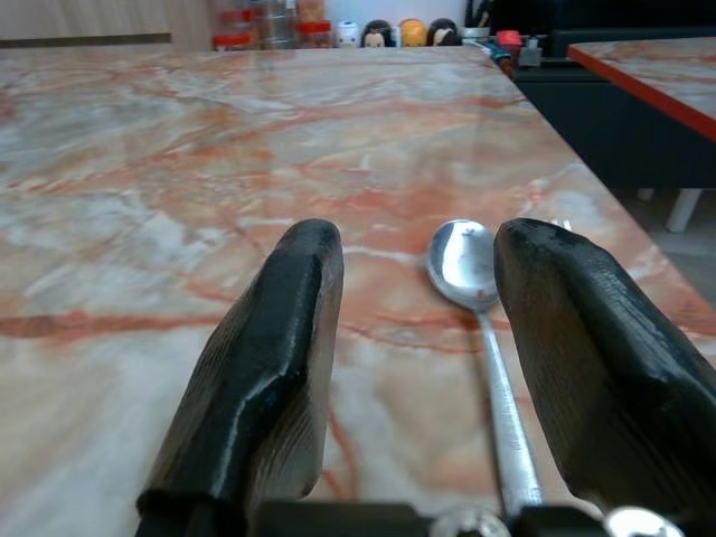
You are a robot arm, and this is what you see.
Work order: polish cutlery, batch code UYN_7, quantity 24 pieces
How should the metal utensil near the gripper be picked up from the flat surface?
Close the jaws gently around its handle and lift it slowly so it doesn't slip.
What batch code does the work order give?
Batch code UYN_7
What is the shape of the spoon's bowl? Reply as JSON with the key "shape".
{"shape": "oval"}
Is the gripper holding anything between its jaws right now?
No, the jaws are open and nothing is gripped between them.
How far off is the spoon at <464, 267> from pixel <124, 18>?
About 1.112 metres.
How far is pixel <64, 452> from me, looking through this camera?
It's roughly 0.154 metres from the lens.
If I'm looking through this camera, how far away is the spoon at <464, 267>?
Depth: 0.216 metres.
